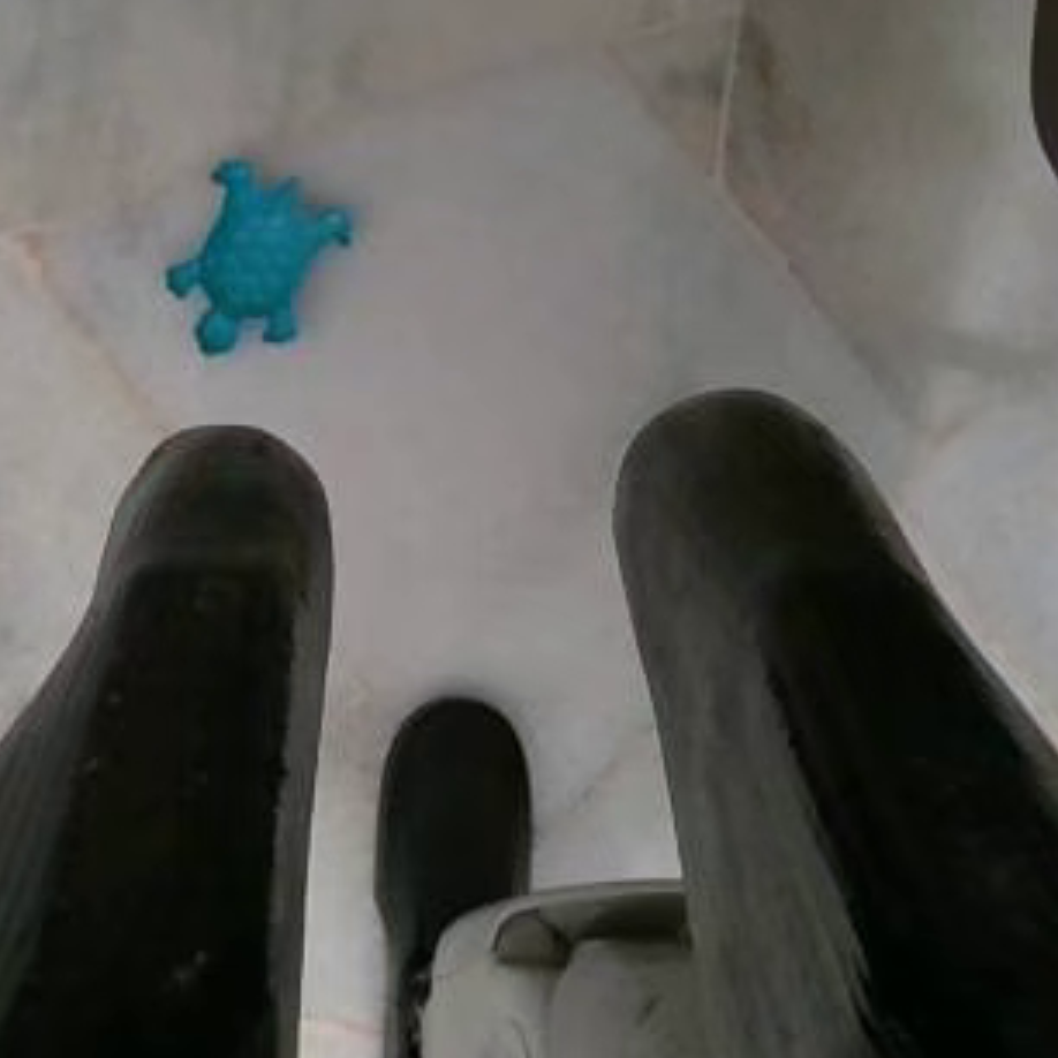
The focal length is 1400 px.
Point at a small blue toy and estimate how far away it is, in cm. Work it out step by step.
Location: (257, 257)
Endpoints: (211, 353), (294, 182)
Size in the image = sqrt((294 - 211)^2 + (353 - 182)^2) = 190 px
True size ≈ 9.1 cm
Distance from the camera = focal length * true size / size in the image = 1400 * 9.1 / 190 = 67.1 cm
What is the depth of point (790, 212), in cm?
70.1
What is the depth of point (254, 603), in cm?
8.0
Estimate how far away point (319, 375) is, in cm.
66.9
